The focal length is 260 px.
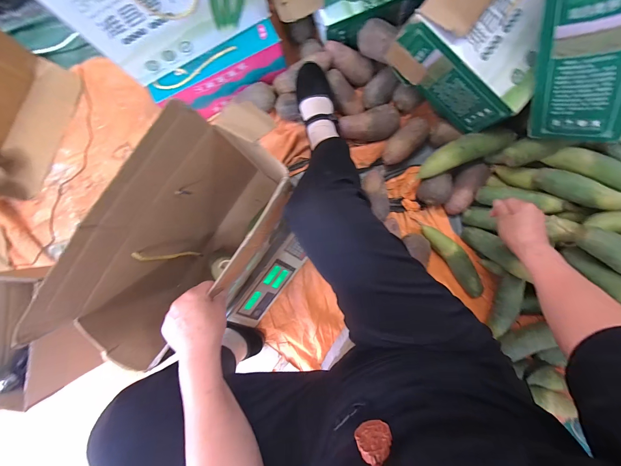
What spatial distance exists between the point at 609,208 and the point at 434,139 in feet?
1.234

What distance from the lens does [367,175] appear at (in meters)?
0.681

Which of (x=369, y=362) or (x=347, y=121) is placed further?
(x=347, y=121)

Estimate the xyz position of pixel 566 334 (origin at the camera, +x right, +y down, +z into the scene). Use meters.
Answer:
(0.312, 0.123, 0.317)

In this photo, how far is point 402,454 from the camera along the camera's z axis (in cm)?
22.6

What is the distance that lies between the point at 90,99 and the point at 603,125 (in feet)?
4.174

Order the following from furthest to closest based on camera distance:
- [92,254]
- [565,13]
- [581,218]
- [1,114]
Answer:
[1,114]
[581,218]
[565,13]
[92,254]

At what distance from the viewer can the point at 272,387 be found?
1.332 ft

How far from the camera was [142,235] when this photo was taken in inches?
15.99

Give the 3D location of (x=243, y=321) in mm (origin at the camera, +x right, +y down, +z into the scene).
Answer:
(-179, 236, 695)

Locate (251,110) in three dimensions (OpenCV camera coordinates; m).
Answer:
(-0.093, -0.192, 0.408)

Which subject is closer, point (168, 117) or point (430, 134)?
point (168, 117)

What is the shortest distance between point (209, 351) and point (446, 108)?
0.676 meters

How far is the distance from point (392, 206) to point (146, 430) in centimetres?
66.3

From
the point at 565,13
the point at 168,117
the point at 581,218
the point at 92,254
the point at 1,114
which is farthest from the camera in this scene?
the point at 1,114

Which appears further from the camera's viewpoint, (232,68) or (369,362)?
(232,68)

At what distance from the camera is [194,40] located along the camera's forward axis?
23.15 inches

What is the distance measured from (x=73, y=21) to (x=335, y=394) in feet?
2.440

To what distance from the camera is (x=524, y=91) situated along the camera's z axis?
1.653 feet

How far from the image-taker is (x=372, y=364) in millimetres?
358

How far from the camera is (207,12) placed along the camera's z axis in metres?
0.538

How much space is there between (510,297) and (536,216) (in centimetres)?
29.1

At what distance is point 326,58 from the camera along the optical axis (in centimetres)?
63.4
